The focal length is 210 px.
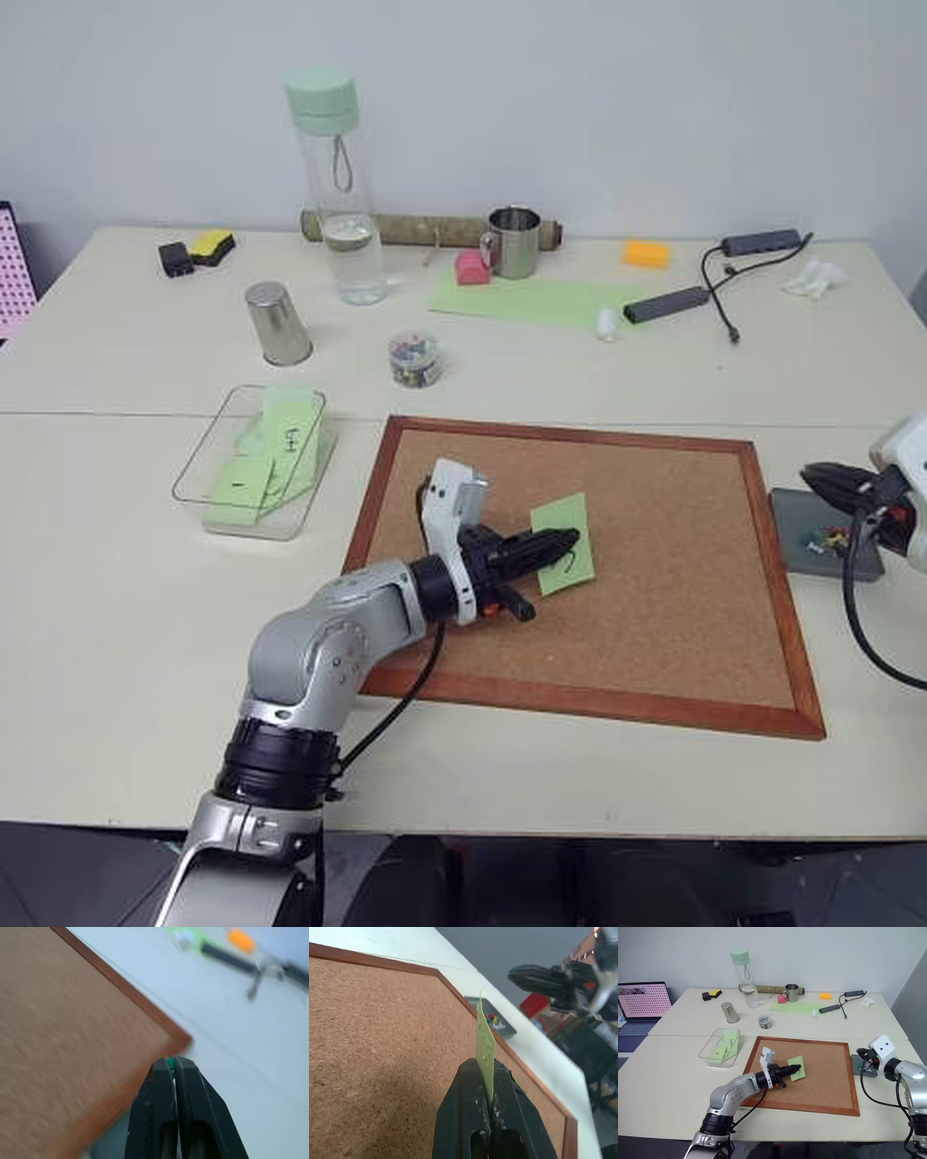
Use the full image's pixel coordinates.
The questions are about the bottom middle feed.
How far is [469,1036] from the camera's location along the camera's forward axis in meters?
0.235

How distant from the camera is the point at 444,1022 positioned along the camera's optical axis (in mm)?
222

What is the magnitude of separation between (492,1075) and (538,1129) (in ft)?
0.070

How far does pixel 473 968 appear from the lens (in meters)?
0.538

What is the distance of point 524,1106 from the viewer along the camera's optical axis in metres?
0.064

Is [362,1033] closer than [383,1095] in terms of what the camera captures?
No

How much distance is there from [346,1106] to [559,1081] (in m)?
0.354

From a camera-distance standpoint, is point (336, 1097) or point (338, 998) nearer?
point (336, 1097)

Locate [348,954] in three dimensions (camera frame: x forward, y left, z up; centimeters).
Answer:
(19.0, 10.8, 8.3)

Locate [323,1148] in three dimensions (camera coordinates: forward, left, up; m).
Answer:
(0.082, 0.057, -0.043)

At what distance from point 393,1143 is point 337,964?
15.4 cm

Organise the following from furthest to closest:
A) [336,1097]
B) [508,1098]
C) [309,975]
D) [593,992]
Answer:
[593,992]
[309,975]
[336,1097]
[508,1098]

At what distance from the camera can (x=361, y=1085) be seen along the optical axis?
0.363ft

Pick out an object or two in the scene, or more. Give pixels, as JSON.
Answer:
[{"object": "clamped green note", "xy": [485, 1048]}]

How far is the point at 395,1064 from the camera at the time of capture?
0.449 feet

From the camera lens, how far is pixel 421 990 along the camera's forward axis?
0.242 meters

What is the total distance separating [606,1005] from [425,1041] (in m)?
0.244

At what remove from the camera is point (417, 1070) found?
0.478ft
